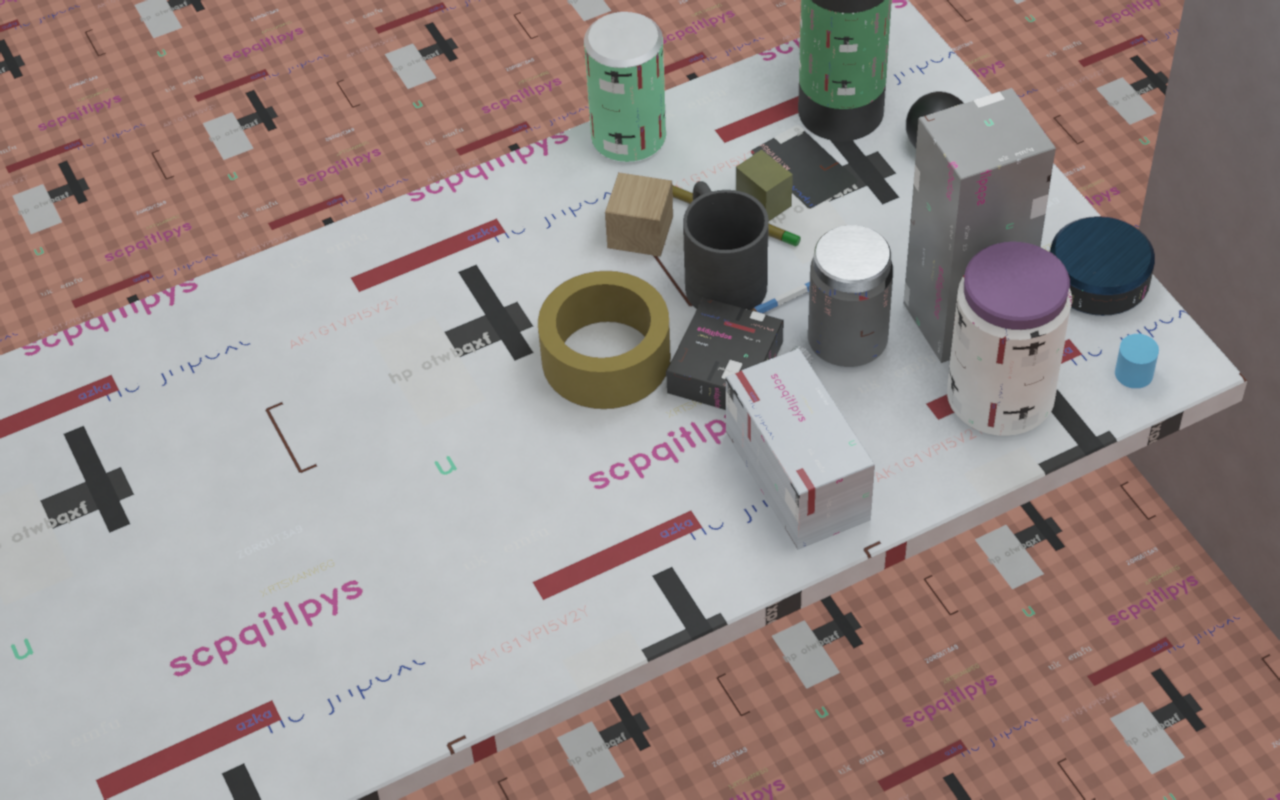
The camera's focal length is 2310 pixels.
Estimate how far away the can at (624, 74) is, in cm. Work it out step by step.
Physical span ~ 13.1 cm
Edges: (622, 12), (628, 161)
Apparent span = sqrt((628 - 622)**2 + (161 - 12)**2) = 149 px
Distance from the camera = focal length * physical span / apparent span = 2310 * 13.1 / 149 = 203.1 cm
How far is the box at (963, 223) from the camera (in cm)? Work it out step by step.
Physical span ~ 10.3 cm
Edges: (910, 219), (1042, 231)
Apparent span = sqrt((1042 - 910)**2 + (231 - 219)**2) = 133 px
Distance from the camera = focal length * physical span / apparent span = 2310 * 10.3 / 133 = 178.9 cm
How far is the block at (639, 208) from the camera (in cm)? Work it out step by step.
Physical span ~ 6.4 cm
Edges: (633, 252), (645, 176)
Apparent span = sqrt((645 - 633)**2 + (252 - 176)**2) = 77 px
Distance from the camera = focal length * physical span / apparent span = 2310 * 6.4 / 77 = 192.0 cm
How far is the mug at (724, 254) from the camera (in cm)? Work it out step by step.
Physical span ~ 9.2 cm
Edges: (724, 302), (726, 190)
Apparent span = sqrt((726 - 724)**2 + (302 - 190)**2) = 112 px
Distance from the camera = focal length * physical span / apparent span = 2310 * 9.2 / 112 = 189.8 cm
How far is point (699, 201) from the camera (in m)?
1.870
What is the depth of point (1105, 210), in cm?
315.0
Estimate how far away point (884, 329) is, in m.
1.838
